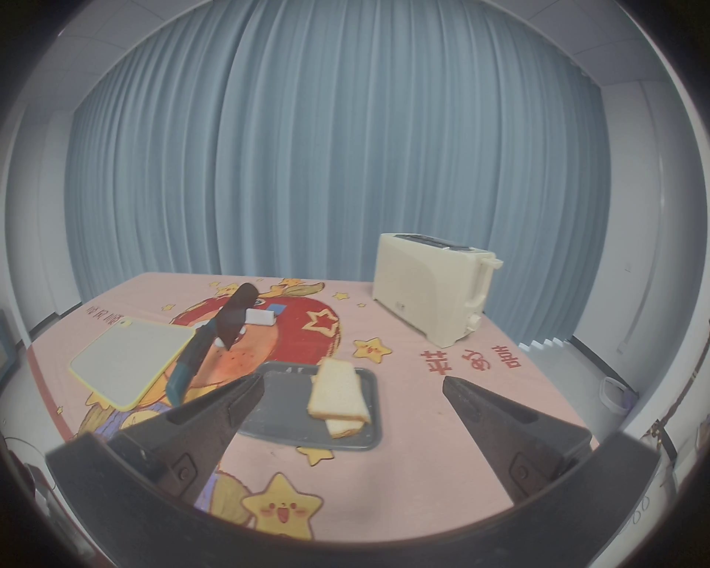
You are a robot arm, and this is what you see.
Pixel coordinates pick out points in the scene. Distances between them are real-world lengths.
the point at (449, 418) → the point at (391, 162) length: 104.3 cm.
the point at (449, 418)-the point at (286, 156) closer to camera: The point at (449, 418).
farther of the point at (235, 391) and the point at (498, 384): The point at (498, 384).
the point at (369, 200) distance from the point at (233, 197): 74.7 cm.
the point at (286, 156) distance from the point at (498, 384): 114.6 cm.
estimated depth of the point at (233, 197): 90.1 cm.
camera depth of the point at (369, 200): 93.6 cm.
